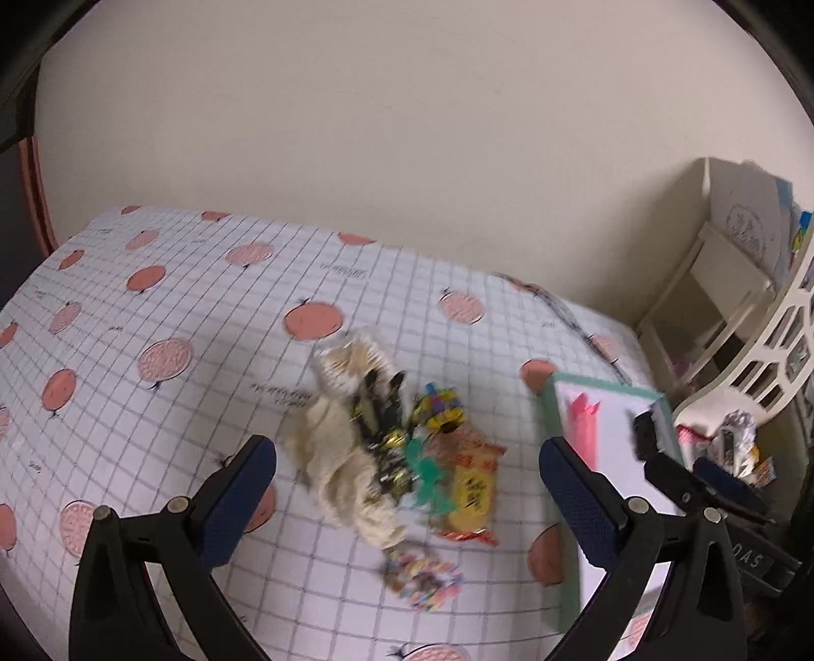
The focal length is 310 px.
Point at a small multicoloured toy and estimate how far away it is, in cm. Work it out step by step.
Pixel: (439, 409)
Endpoints: (434, 431), (446, 388)
Span in pixels = √((446 - 434)² + (431 - 388)²) = 45 px
Physical span ≈ 4.2 cm
Depth = focal length × physical span / span in pixels = 310 × 4.2 / 45 = 28.9 cm
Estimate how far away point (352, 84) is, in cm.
36.2
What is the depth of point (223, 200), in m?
0.535
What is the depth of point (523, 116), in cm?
36.2
